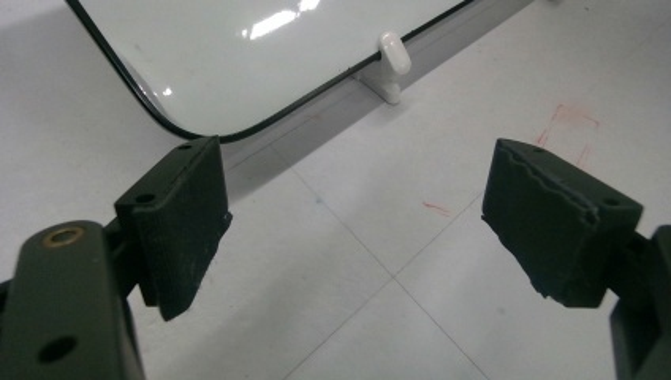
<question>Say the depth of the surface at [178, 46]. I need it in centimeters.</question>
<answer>13.5</answer>
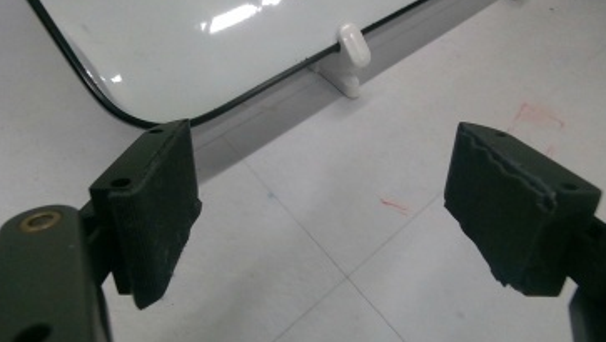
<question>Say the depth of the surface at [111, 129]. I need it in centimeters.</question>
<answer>18.1</answer>
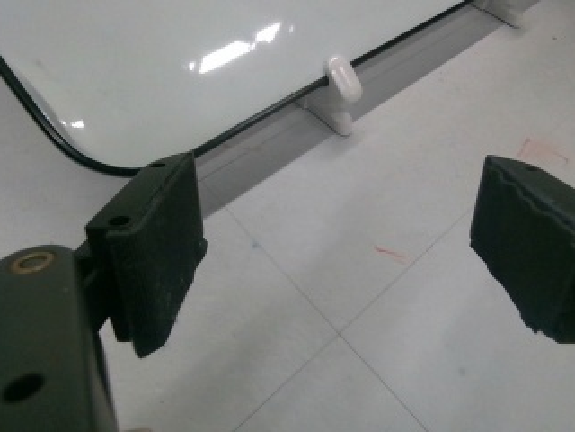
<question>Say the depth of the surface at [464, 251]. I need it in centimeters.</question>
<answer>16.9</answer>
